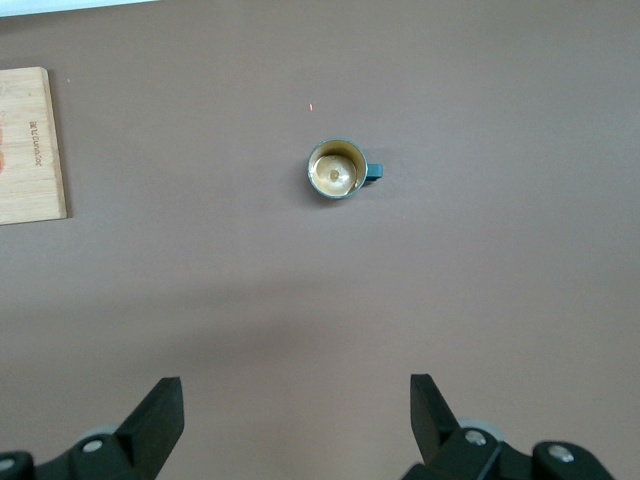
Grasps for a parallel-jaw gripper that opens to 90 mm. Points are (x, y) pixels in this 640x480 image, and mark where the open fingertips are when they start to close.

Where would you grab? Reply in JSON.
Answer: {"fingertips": [[337, 136], [369, 184]]}

